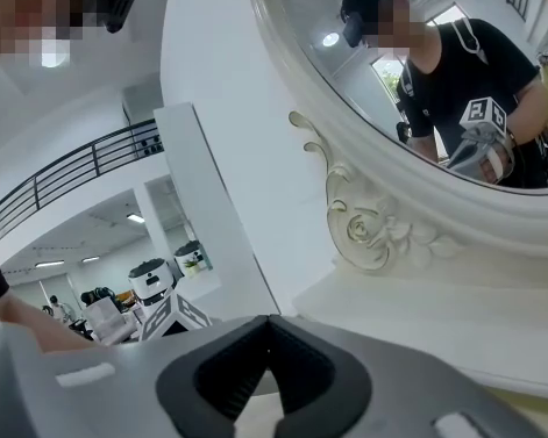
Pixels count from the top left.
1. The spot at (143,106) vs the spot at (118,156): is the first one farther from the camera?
Yes
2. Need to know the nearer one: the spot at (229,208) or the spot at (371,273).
The spot at (371,273)
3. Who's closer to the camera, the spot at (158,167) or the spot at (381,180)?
The spot at (381,180)
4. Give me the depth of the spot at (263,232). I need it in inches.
30.6 in
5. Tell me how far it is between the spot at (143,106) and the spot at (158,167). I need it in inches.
90.8 in
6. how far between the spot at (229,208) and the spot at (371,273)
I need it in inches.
34.6 in
